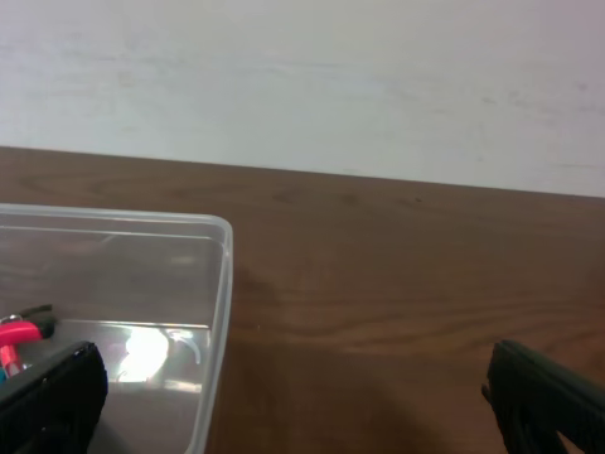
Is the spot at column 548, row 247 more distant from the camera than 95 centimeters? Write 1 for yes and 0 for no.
0
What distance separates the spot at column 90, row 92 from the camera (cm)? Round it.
56 centimeters
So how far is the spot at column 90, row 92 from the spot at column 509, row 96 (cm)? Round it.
58 centimeters
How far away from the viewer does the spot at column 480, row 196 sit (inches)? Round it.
24 inches
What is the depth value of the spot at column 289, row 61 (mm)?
540 millimeters
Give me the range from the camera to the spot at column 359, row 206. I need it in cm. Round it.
54 centimeters
